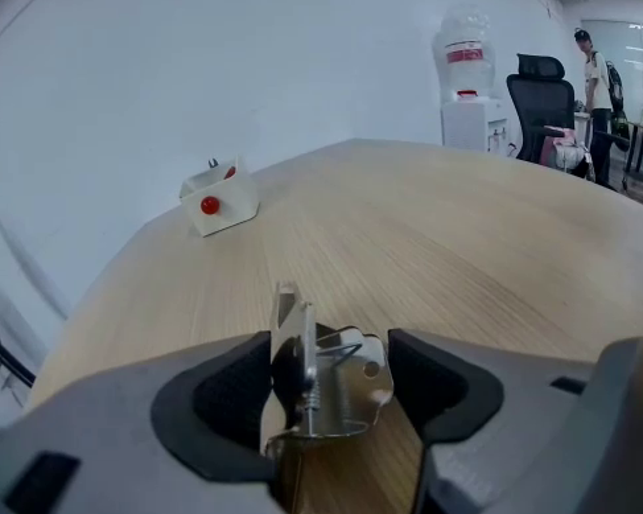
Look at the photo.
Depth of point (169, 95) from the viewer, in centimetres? 51.2 centimetres
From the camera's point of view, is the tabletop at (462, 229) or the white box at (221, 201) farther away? The white box
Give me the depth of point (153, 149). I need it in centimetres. 59.8 centimetres
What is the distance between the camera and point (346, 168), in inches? 17.7 inches
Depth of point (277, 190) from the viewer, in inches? 17.8 inches
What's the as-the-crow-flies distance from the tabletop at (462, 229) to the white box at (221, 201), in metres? 0.356 metres
